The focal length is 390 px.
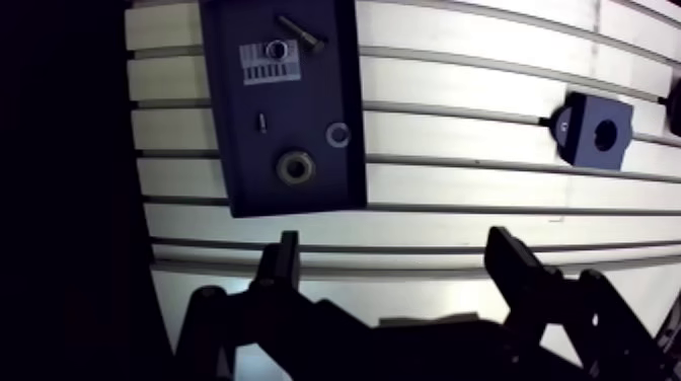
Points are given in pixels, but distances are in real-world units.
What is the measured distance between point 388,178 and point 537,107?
0.17 metres

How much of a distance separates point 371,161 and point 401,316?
0.609 feet

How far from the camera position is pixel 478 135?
353 mm

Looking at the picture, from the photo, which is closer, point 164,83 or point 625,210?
point 164,83

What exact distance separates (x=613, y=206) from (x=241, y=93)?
0.45 metres

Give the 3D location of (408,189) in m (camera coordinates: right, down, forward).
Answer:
(0.081, -0.004, 0.375)

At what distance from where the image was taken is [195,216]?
38.6cm

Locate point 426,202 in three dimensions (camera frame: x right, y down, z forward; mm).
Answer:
(100, 8, 380)

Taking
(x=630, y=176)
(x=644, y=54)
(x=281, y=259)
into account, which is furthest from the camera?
(x=630, y=176)

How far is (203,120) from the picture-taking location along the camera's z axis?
34.7 cm

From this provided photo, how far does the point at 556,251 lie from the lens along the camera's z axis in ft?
1.35

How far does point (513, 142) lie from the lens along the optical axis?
1.165ft

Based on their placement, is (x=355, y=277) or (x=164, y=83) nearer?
(x=164, y=83)

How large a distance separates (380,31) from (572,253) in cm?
35.2

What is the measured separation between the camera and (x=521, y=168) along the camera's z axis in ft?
1.22

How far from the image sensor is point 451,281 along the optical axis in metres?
0.41

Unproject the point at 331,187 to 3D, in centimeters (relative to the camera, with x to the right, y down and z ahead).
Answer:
(0.6, -0.6, 36.6)

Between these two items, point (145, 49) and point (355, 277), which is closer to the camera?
point (145, 49)

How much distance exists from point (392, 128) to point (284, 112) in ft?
0.33

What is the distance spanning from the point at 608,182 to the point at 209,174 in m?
0.45

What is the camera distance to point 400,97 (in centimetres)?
33.9

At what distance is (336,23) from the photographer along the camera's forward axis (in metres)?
0.31

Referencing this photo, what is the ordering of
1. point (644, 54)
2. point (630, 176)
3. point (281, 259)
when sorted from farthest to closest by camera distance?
point (630, 176) > point (644, 54) > point (281, 259)
